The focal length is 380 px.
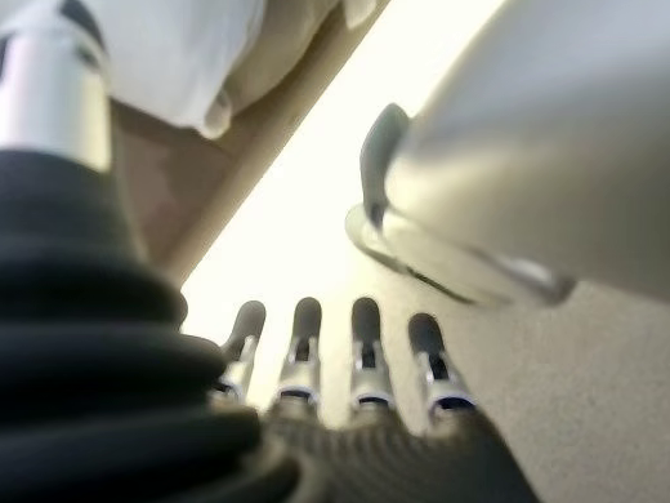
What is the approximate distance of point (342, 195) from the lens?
1.436ft

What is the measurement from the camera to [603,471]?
0.392 meters

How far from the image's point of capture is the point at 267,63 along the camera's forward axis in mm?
275

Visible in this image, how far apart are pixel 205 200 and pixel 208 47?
13.1 cm

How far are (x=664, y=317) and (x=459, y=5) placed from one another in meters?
0.383

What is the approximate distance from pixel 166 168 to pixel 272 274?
20.4 cm

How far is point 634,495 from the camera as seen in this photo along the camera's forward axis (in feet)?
1.271

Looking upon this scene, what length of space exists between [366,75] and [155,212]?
0.277 m

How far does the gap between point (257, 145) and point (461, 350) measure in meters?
0.295

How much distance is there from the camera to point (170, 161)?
0.267 meters

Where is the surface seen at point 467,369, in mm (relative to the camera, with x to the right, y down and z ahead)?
(140, 125, 411)

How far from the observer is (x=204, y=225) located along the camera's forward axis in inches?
11.67

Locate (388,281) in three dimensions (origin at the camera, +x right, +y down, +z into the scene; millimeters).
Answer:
(60, 34, 430)

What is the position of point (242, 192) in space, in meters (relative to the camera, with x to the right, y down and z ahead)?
(-0.075, -0.048, 0.310)

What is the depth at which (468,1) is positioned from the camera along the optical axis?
41.8 cm

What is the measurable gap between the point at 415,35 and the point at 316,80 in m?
0.172

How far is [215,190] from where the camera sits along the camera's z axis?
0.293 metres

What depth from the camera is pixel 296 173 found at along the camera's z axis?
43.7 centimetres
